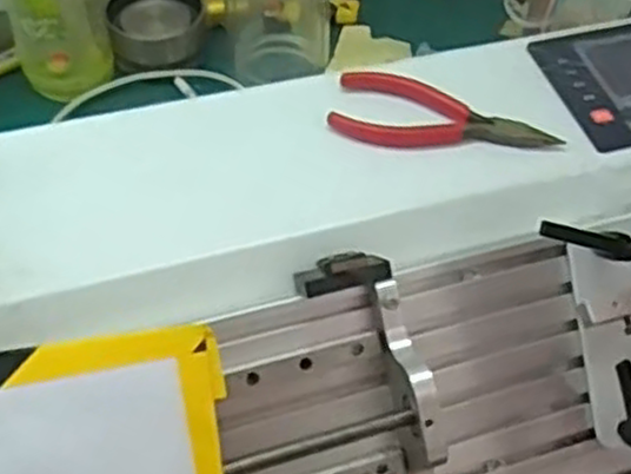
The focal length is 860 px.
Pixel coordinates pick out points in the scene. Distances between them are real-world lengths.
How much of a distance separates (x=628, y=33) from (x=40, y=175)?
35.4cm

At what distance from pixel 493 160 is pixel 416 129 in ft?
0.15

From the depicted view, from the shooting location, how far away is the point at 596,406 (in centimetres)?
43.9

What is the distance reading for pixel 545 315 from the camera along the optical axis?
43.6 centimetres

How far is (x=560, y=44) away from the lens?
51.4cm

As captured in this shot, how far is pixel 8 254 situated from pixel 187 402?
118 millimetres

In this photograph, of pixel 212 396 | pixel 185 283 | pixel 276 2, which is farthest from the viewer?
pixel 276 2

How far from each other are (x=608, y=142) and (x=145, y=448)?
28.5cm

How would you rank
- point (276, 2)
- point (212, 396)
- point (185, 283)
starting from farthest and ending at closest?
point (276, 2), point (185, 283), point (212, 396)

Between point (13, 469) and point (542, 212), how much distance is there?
0.27 meters

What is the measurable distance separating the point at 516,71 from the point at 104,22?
337 millimetres

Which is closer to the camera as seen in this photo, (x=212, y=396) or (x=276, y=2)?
(x=212, y=396)

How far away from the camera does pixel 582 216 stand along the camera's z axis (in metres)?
0.44

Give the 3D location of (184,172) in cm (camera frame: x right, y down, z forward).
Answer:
(-6.5, -3.2, 44.5)

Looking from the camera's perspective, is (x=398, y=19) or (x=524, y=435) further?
(x=398, y=19)

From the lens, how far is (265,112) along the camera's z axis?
0.47 metres

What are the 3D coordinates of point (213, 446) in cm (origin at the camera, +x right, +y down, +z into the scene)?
(-4.2, 8.8, 36.8)

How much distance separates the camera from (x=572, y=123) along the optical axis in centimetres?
46.7

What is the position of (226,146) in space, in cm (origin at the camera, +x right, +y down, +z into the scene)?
(-4.5, -4.7, 45.5)

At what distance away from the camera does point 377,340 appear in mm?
405

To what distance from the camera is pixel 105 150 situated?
447mm

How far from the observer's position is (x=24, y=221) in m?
0.42
